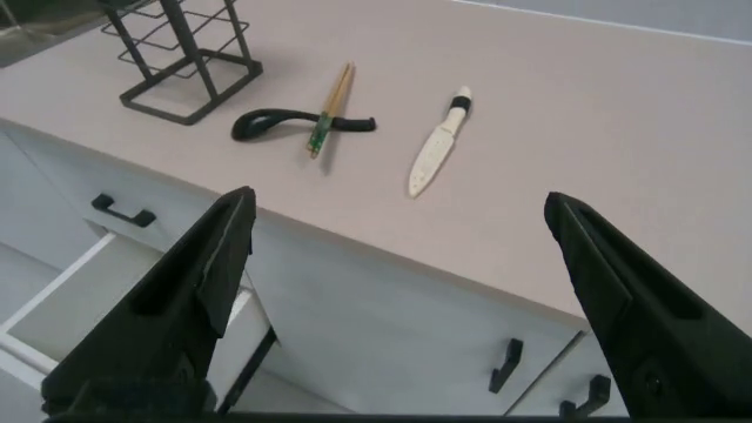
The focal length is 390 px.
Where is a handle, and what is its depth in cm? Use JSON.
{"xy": [102, 201], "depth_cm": 55.9}
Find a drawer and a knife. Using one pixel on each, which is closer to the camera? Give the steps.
Drawer: pixel (395, 338), depth ~ 53.9 cm
Knife: pixel (437, 147), depth ~ 46.5 cm
Depths: 46.5 < 53.9
Closer to the camera: knife
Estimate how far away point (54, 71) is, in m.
0.56
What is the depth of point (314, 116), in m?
0.47
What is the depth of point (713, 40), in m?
0.68
